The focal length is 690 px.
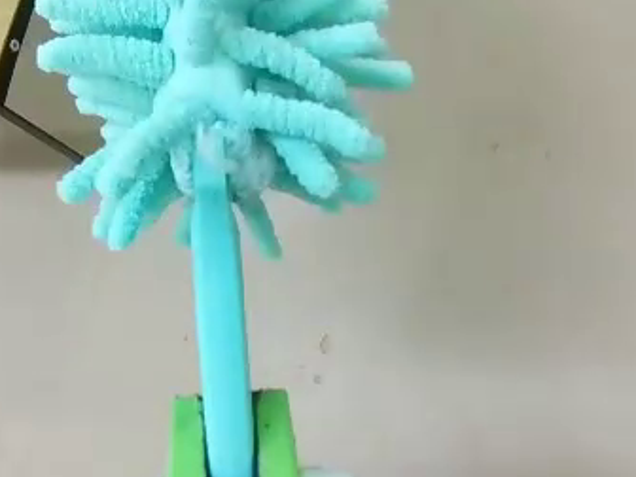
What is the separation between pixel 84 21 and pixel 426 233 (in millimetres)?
335

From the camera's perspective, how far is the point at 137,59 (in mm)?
127

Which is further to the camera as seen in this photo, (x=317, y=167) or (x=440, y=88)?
(x=440, y=88)

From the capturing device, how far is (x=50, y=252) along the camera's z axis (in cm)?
55.3

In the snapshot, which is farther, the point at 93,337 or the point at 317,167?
the point at 93,337

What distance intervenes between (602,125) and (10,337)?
1.601 ft

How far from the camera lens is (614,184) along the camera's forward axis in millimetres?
398

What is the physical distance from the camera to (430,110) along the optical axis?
1.515 feet

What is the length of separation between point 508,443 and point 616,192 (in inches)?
6.37

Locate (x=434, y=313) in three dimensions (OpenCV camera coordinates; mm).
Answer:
(73, 46, 426)

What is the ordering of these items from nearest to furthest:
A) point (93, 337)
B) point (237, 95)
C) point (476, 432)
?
point (237, 95) < point (476, 432) < point (93, 337)

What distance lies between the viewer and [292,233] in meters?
0.481

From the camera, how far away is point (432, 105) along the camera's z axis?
462 mm

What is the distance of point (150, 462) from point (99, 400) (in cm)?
6.9

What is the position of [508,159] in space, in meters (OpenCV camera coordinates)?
(0.123, -0.049, 0.430)

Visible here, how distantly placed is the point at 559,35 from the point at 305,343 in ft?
0.879

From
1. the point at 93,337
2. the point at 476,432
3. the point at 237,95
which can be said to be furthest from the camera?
the point at 93,337

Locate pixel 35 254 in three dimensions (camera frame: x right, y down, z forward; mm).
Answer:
(-242, 14, 559)

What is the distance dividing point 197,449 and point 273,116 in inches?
2.47

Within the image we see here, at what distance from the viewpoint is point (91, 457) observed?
0.481 meters

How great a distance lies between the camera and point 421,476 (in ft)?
1.311

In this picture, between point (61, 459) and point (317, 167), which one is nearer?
point (317, 167)

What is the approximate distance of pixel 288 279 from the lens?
1.553 ft
